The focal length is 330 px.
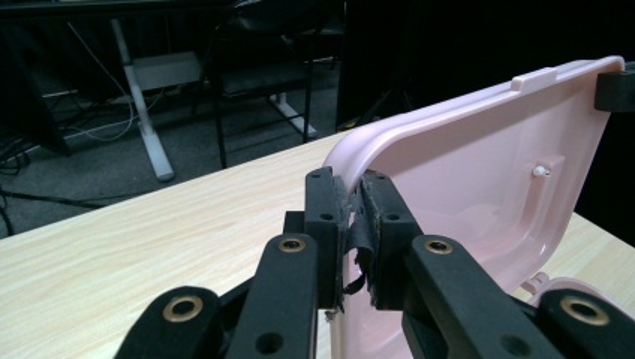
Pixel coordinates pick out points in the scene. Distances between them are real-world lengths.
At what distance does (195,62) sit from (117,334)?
1.434 meters

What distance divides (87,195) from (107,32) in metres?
0.771

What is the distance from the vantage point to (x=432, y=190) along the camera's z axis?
17.1 centimetres

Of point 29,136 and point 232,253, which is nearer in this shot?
point 232,253

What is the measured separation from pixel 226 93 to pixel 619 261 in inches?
45.66

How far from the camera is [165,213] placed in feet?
1.467

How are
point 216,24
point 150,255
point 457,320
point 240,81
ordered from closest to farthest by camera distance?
point 457,320 → point 150,255 → point 216,24 → point 240,81

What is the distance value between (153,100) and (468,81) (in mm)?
1564

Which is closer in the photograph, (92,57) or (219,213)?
(219,213)

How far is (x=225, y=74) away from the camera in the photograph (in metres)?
1.275

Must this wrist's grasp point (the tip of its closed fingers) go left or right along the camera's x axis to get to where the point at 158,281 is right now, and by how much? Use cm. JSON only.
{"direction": "left", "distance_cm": 19.0}

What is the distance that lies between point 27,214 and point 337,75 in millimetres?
1958

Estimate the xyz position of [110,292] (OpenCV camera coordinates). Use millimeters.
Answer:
(-227, 124, 353)

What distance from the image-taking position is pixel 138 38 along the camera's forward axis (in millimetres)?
1698

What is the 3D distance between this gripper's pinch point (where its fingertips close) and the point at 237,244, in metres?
0.329

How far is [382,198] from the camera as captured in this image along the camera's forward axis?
0.287ft

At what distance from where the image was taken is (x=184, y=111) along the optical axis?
1.877 metres

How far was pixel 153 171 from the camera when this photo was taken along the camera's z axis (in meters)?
1.460

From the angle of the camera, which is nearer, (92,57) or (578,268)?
(578,268)

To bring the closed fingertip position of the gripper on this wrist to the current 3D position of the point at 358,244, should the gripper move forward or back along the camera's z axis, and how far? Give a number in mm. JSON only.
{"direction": "back", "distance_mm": 31}

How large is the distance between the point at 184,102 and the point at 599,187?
1972 millimetres

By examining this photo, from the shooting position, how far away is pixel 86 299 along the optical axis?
0.346 meters

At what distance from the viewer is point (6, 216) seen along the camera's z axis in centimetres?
120.4

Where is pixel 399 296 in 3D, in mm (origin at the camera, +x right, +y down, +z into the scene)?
(20, 29, 80)

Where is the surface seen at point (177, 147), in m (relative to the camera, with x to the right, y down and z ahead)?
(-0.694, -0.161, 1.611)

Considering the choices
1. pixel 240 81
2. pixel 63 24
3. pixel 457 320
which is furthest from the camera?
pixel 63 24

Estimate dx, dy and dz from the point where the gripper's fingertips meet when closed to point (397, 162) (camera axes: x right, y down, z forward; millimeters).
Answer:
(25, -15, 28)
